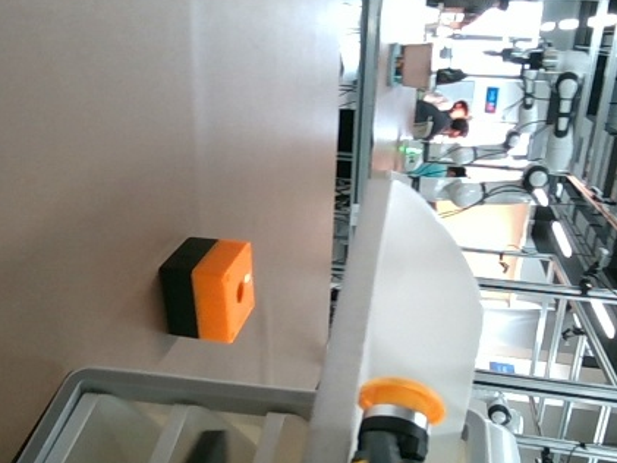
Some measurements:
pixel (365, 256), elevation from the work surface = 21.6 centimeters
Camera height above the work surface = 24.0 centimeters
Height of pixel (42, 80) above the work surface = 0.0 centimeters
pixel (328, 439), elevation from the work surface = 21.7 centimeters
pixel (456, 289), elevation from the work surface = 25.5 centimeters
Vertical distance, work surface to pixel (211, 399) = 10.5 centimeters
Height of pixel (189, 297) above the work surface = 2.6 centimeters
